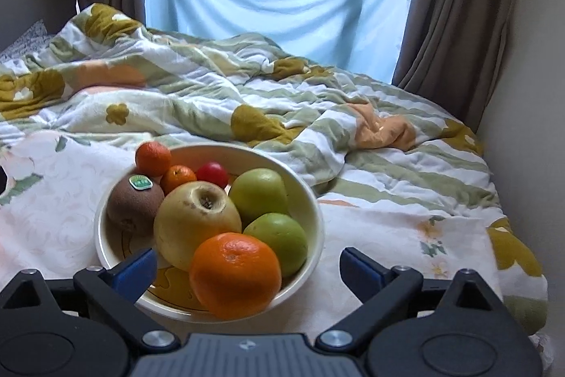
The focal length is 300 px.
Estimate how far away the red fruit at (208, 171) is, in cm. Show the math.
Real span ≈ 3.1 cm
Edges: (198, 168), (228, 178)
Span in pixels = √((228 - 198)² + (178 - 168)²) = 32 px
Depth = focal length × real span / span in pixels = 300 × 3.1 / 32 = 29.1 cm
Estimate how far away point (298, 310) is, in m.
0.224
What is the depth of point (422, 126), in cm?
79.8
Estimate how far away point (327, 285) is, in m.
0.242
